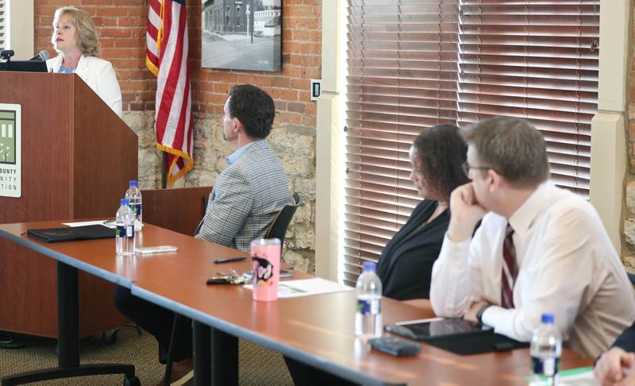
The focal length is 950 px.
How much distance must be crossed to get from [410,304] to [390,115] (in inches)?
91.2

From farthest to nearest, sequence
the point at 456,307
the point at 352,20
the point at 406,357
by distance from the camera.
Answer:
the point at 352,20 > the point at 456,307 > the point at 406,357

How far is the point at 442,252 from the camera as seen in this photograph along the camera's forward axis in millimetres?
2797

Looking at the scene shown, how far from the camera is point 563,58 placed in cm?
417

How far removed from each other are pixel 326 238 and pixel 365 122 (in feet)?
2.38

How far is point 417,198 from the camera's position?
5.02 meters

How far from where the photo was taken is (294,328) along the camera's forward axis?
2.54 metres

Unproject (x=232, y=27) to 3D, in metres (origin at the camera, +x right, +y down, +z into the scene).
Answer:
(-0.55, -1.06, 6.05)

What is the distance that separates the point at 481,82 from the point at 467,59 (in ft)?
0.48

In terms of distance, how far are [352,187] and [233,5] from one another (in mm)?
1501

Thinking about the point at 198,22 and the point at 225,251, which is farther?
the point at 198,22

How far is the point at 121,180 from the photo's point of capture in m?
4.89

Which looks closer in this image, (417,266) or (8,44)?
(417,266)

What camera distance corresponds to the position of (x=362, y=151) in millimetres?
5332

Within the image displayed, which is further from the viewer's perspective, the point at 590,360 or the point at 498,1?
the point at 498,1

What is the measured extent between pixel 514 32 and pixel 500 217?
6.07 ft

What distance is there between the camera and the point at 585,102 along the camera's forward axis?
409cm

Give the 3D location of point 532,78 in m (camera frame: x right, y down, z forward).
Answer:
(0.98, -0.52, 4.32)

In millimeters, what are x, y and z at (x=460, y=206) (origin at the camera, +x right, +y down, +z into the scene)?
(420, 38, 2770)

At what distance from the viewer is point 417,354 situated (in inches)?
91.9

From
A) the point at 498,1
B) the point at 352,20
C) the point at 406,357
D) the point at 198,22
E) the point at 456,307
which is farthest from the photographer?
the point at 198,22

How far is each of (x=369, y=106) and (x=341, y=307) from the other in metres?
2.61

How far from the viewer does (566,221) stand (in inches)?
99.2
